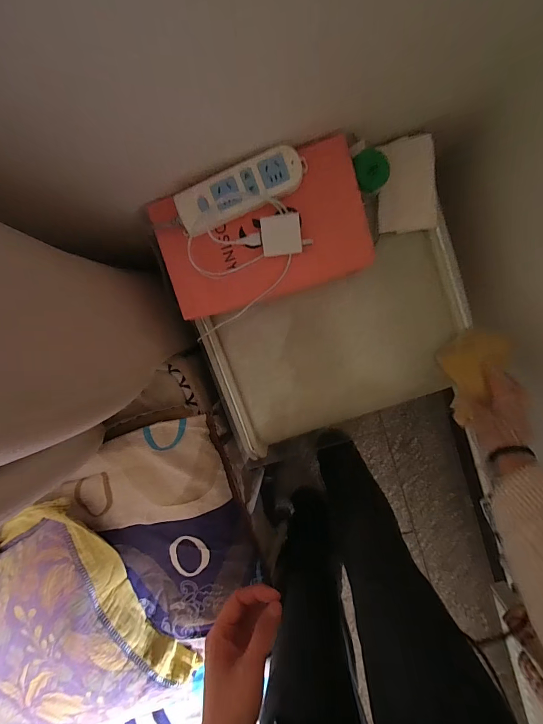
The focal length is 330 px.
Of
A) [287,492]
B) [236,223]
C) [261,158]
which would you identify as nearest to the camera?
[261,158]

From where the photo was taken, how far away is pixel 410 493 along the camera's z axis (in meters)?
1.065

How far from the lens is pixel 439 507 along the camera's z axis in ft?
3.468

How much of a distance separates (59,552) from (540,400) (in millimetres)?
871

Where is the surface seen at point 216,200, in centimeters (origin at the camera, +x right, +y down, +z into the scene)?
(-7.2, -20.9, 42.7)

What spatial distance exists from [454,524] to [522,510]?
86.5 centimetres

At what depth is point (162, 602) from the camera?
61.1 centimetres

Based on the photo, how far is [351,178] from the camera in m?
0.436

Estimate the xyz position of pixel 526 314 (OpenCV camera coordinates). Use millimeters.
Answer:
(456, -86, 589)

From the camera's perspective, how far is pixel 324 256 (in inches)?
19.40

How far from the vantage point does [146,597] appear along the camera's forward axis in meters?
0.614

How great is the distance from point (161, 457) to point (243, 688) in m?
0.341

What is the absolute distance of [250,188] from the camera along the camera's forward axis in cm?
42.3

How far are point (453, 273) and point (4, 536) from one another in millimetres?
905

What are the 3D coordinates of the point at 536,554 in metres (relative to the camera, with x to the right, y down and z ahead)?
(0.256, 0.186, 0.318)

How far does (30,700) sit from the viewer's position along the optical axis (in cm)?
52.6

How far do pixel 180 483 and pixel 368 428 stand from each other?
0.678 meters

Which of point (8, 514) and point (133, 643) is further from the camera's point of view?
point (133, 643)

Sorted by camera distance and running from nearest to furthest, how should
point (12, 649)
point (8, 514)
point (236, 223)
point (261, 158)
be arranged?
1. point (8, 514)
2. point (261, 158)
3. point (236, 223)
4. point (12, 649)

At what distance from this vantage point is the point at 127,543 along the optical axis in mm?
600

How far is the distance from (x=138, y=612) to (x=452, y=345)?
2.409 feet

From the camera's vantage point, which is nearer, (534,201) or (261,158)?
(261,158)

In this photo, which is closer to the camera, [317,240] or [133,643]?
[317,240]
